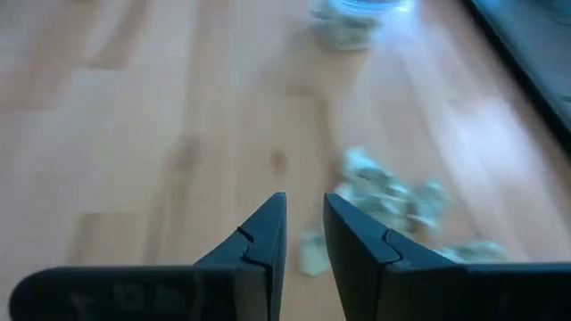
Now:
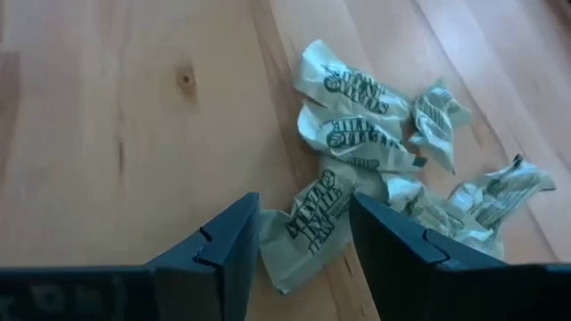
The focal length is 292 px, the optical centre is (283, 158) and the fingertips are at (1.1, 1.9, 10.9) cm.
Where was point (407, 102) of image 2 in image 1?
[410, 191]
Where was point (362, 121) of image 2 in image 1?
[376, 198]
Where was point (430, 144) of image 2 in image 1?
[420, 219]
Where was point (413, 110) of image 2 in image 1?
[414, 196]
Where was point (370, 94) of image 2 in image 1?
[385, 182]
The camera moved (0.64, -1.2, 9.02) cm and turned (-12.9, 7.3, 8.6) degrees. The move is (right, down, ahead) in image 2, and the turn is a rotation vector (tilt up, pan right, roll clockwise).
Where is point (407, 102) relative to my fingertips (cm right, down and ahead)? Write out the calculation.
Match in image 1: (410, 191)
Lens distortion: small
Without the rotation = (410, 191) rotated by (12.9, -7.3, -8.6) degrees = (367, 109)
Disparity in x = 367 - 407 = -40 px
Pixels from centre = 367 - 283 = 84 px
Depth = (focal length * move right - pixels from centre * move ahead) / disparity = (292 * 0.64 - 84 * 9.02) / (-40) = (186.88 - 757.68) / (-40) = -570.8 / (-40) = 14.3 cm
Right of the camera = (x - centre x) * depth / focal length = (407 - 283) * 14.3 / 292 = 6.1 cm
Down from the camera = (y - centre y) * depth / focal length = (102 - 158) * 14.3 / 292 = -2.7 cm
Offset = (right, down, depth) - fingertips = (6.1, -2.7, 14.3) - (1.1, 1.9, 10.9) = (5.0, -4.6, 3.4) cm
Would the fingertips close on that exact spot? no
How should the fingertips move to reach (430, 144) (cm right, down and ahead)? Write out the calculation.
Match in image 1: (420, 219)
Lens distortion: small
Without the rotation = (420, 219) rotated by (12.9, -7.3, -8.6) degrees = (378, 134)
Disparity in x = 378 - 430 = -52 px
Pixels from centre = 378 - 283 = 95 px
Depth = (focal length * move right - pixels from centre * move ahead) / disparity = (292 * 0.64 - 95 * 9.02) / (-52) = (186.88 - 856.9) / (-52) = -670.02 / (-52) = 12.9 cm
Right of the camera = (x - centre x) * depth / focal length = (430 - 283) * 12.9 / 292 = 6.5 cm
Down from the camera = (y - centre y) * depth / focal length = (144 - 158) * 12.9 / 292 = -0.6 cm
Offset = (right, down, depth) - fingertips = (6.5, -0.6, 12.9) - (1.1, 1.9, 10.9) = (5.4, -2.5, 2.0) cm
Would the fingertips close on that exact spot? no
